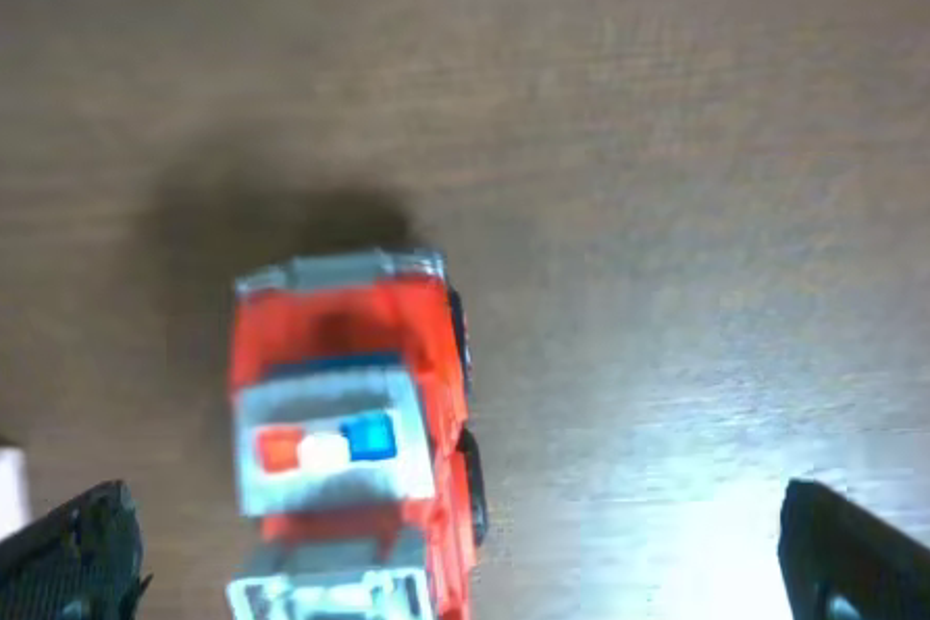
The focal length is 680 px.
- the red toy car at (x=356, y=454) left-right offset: 0.017 m to the left.
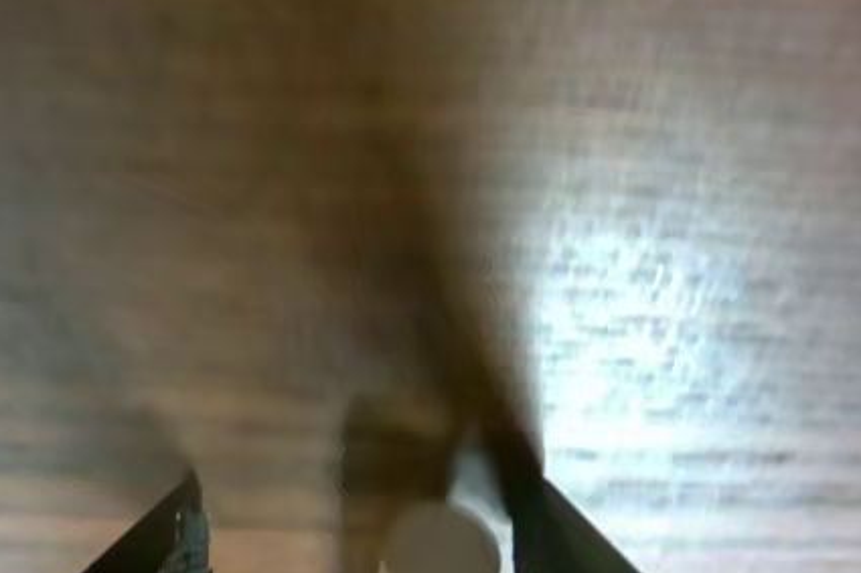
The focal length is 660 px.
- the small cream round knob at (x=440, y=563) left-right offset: 0.013 m to the right.
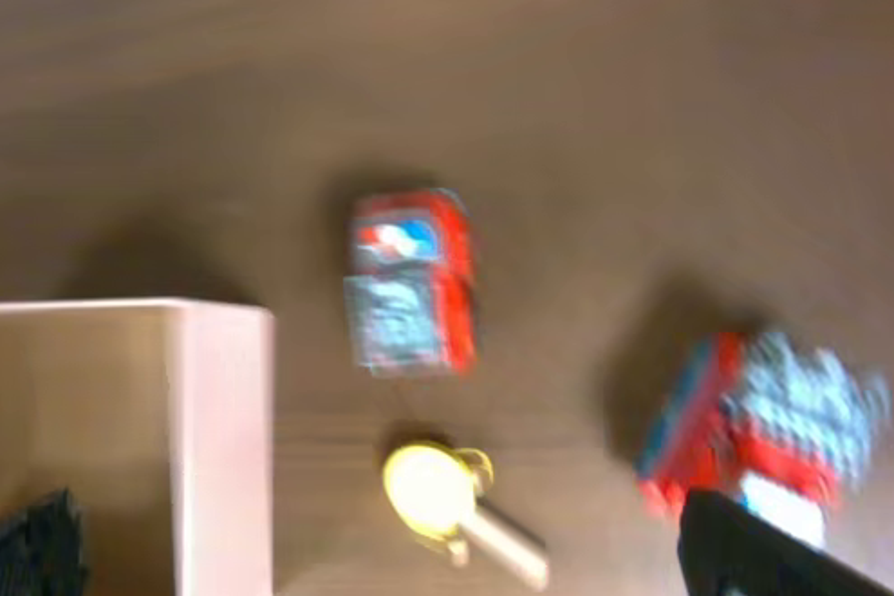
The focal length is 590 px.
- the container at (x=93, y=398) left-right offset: 0.188 m to the left.
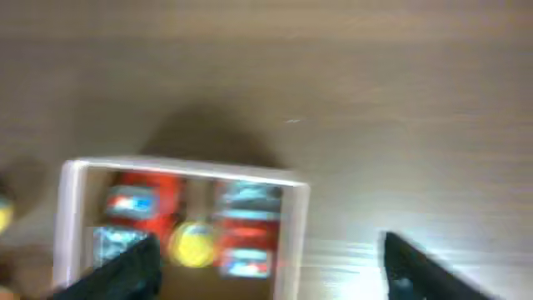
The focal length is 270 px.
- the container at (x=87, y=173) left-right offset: 0.148 m to the left.
